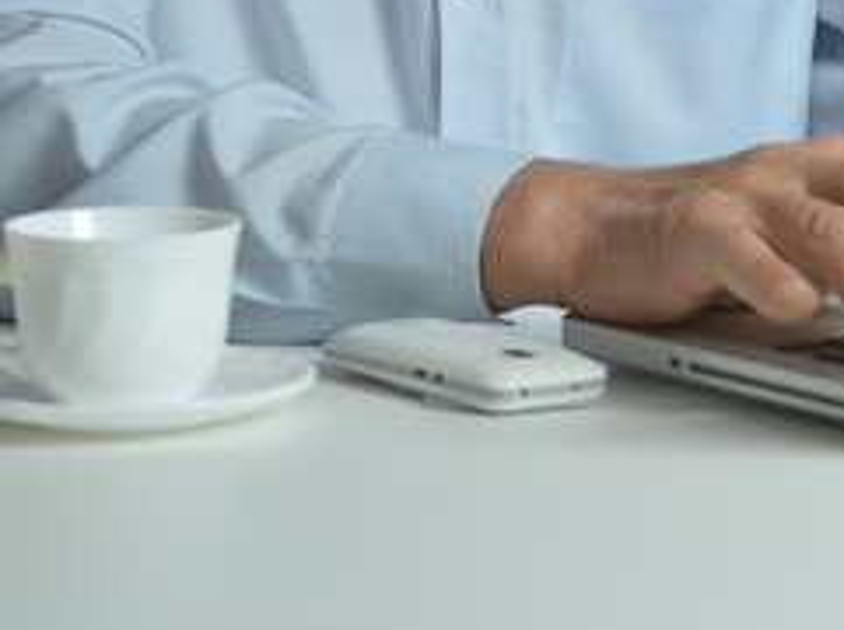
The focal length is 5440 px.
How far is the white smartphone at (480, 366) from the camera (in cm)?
178.8
